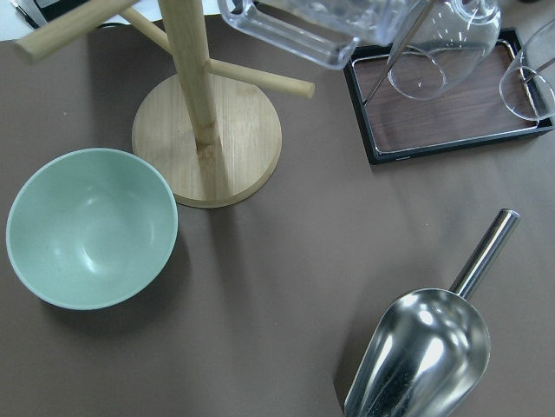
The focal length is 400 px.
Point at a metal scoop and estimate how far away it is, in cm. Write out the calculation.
Location: (427, 356)
Endpoints: (397, 299), (489, 339)
Apparent size = √((489 - 397)² + (339 - 299)²) = 100 px
True size ≈ 8.2 cm
Depth = focal length × true size / apparent size = 400 × 8.2 / 100 = 32.8 cm
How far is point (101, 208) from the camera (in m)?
0.373
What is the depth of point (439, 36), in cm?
33.3
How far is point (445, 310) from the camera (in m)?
0.355
